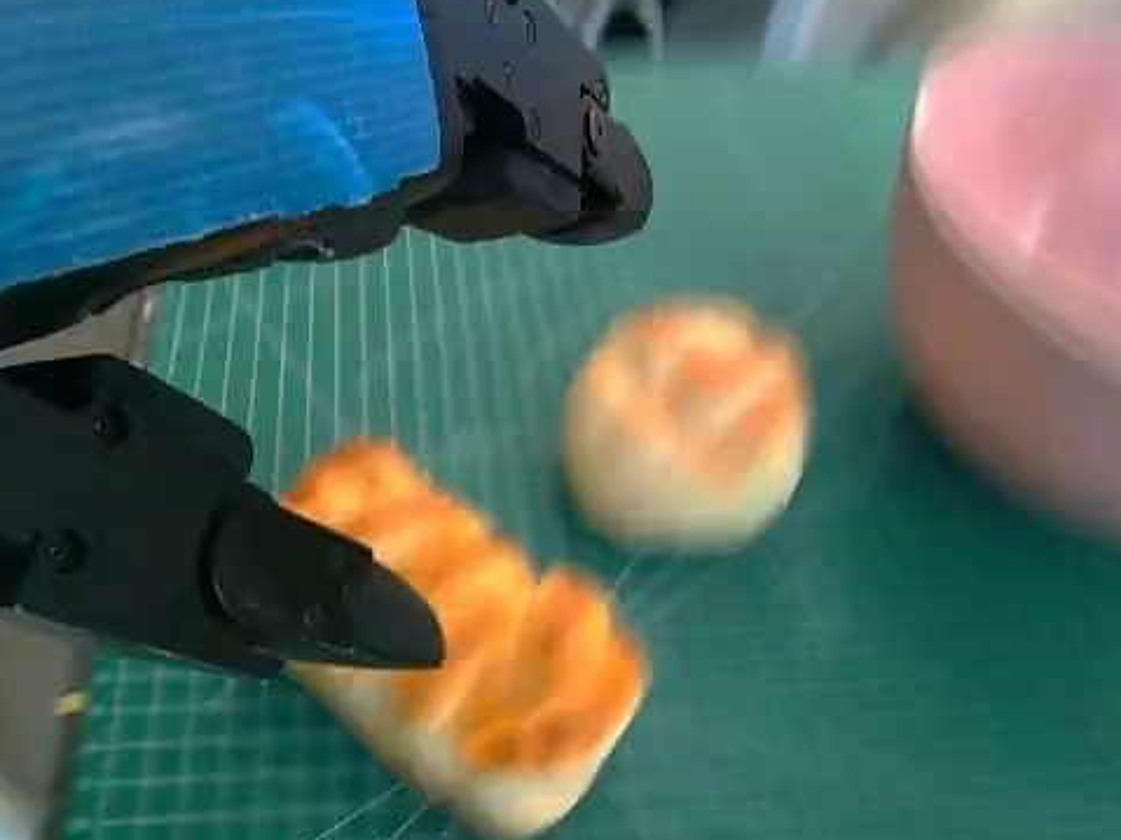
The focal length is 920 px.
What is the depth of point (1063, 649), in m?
0.276
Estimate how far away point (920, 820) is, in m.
0.238
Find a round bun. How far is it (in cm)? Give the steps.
Position in the image: (686, 424)
Endpoints: (686, 300), (686, 551)
Size in pixels = 551 - 300 = 251 px
True size: about 7.9 cm
Distance from the camera = focal length * true size / size in pixels = 920 * 7.9 / 251 = 29.0 cm
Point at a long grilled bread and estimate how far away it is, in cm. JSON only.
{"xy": [466, 665], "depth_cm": 19.9}
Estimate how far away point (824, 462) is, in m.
0.319
